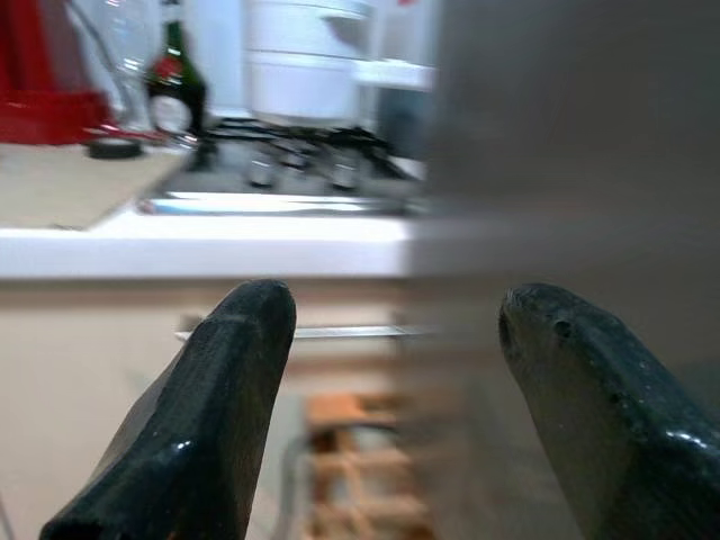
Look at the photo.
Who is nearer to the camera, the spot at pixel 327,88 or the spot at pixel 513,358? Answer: the spot at pixel 513,358
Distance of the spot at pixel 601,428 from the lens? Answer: 0.065 metres
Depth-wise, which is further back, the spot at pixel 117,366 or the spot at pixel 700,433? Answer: the spot at pixel 117,366
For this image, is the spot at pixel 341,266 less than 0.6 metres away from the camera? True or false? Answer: true
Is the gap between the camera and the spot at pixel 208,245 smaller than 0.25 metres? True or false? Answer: false
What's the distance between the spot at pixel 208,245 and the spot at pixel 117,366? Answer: 0.149 metres
